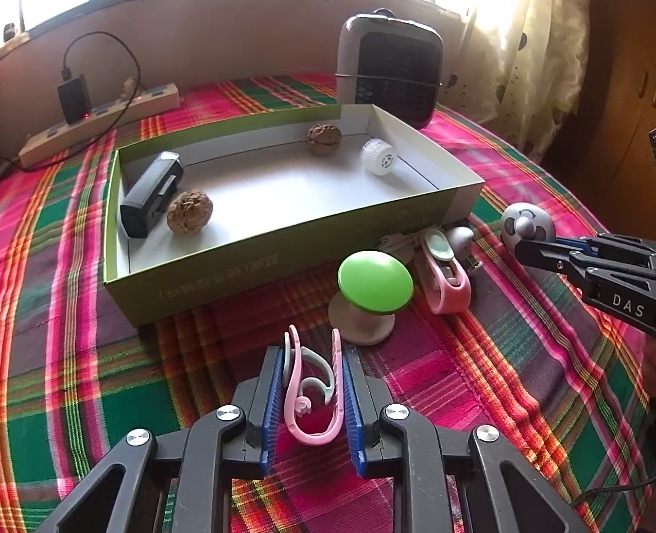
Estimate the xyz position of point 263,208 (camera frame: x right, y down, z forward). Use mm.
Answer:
(-43, -39, 193)

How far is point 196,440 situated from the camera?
6.0 cm

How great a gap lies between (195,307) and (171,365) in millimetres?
32

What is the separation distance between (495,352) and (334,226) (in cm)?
11.1

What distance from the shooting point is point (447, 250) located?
0.511ft

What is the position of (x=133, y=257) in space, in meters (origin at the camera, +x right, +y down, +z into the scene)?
(-0.116, -0.006, 0.152)

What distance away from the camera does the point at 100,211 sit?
0.592 ft

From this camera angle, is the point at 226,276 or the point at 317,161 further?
the point at 317,161

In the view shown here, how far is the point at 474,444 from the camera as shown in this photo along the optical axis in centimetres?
6.1

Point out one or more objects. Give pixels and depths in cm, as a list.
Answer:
- white cap (378,156): 22.1 cm
- pink clip (293,393): 9.9 cm
- green knob (373,283): 12.5 cm
- black cylinder (149,201): 15.5 cm
- open green-sided box (213,279): 12.9 cm

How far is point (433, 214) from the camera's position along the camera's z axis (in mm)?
186

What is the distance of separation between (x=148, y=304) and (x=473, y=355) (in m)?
0.163

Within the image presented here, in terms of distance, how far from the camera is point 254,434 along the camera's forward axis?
2.66 inches

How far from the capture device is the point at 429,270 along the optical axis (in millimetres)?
157

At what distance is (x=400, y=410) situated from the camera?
77mm

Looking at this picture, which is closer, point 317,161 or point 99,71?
point 317,161

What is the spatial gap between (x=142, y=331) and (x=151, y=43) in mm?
486

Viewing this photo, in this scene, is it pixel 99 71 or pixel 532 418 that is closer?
pixel 532 418
